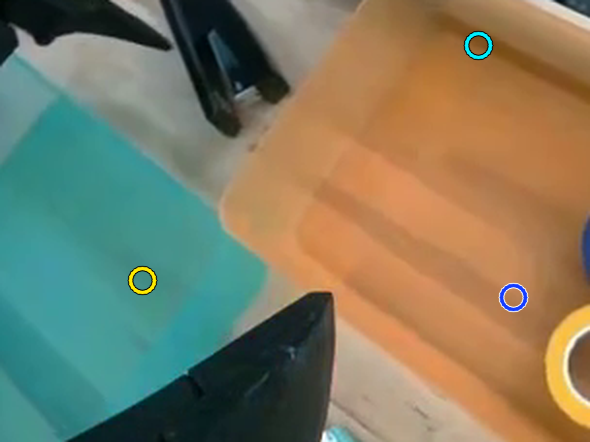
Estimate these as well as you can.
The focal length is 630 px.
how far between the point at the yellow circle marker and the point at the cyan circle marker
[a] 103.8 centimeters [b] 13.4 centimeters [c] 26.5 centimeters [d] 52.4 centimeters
[c]
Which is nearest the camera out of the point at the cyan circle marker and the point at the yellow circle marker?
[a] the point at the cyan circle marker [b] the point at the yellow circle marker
[a]
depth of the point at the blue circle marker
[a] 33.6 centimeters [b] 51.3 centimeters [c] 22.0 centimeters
[a]
